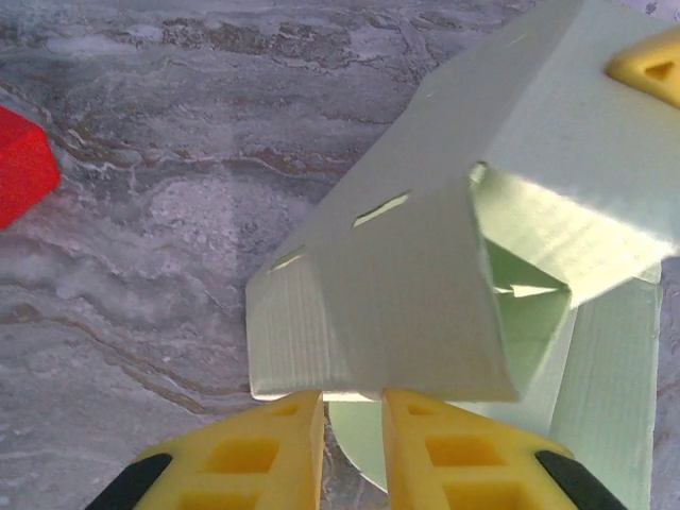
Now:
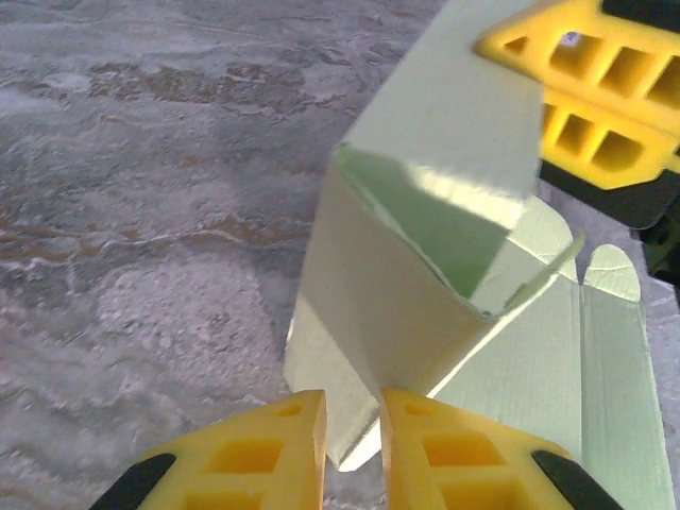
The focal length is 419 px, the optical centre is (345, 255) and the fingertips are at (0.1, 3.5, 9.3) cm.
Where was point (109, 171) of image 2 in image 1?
[171, 103]
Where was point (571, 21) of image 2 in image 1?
out of view
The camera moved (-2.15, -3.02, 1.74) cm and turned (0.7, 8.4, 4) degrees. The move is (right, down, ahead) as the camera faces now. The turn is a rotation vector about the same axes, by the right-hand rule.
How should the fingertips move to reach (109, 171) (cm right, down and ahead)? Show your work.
Same point in image 1: (171, 103)
Lens distortion: small
Without the rotation = (171, 103) rotated by (-0.7, -8.4, -4) degrees = (84, 113)
Disparity in y = 113 - 171 = -58 px
Pixels from centre = 113 - 255 = -142 px
Depth = (focal length * move down - pixels from centre * move ahead) / disparity = (419 * (-3.02) - (-142) * 1.74) / (-58) = (-1265.38 - (-247.08)) / (-58) = -1018.3 / (-58) = 17.6 cm
Right of the camera = (x - centre x) * depth / focal length = (109 - 345) * 17.6 / 419 = -9.9 cm
Down from the camera = (y - centre y) * depth / focal length = (171 - 255) * 17.6 / 419 = -3.5 cm
From the fingertips = (right, down, depth) - fingertips = (-9.9, -3.5, 17.6) - (0.1, 3.5, 9.3) = (-10.0, -7.0, 8.3) cm
Between the fingers? no
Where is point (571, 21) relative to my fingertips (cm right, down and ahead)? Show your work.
Same point in image 1: out of view, so can't triangulate
Estimated depth ~ 10.2 cm
Right of the camera = (x - centre x) * depth / focal length = (571 - 345) * 10.2 / 419 = 5.5 cm
Down from the camera = (y - centre y) * depth / focal length = (21 - 255) * 10.2 / 419 = -5.7 cm
From the fingertips = (right, down, depth) - fingertips = (5.5, -5.7, 10.2) - (0.1, 3.5, 9.3) = (5.4, -9.2, 0.9) cm
Between the fingers? no
